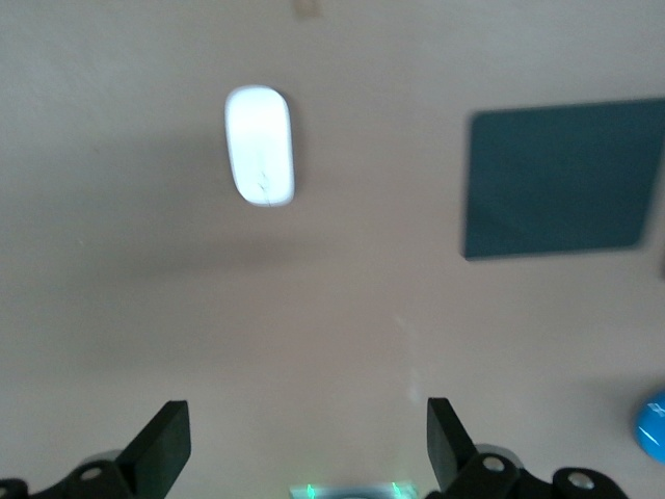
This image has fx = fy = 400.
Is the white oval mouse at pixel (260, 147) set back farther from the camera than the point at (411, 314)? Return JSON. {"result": false}
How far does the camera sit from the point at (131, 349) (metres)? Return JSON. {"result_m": 0.508}
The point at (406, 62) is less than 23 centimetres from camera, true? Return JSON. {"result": false}
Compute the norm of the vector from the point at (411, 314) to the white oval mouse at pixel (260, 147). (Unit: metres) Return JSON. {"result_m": 0.261}
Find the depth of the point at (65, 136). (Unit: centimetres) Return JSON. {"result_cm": 40.0}
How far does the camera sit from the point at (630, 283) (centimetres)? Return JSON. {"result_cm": 47.2}
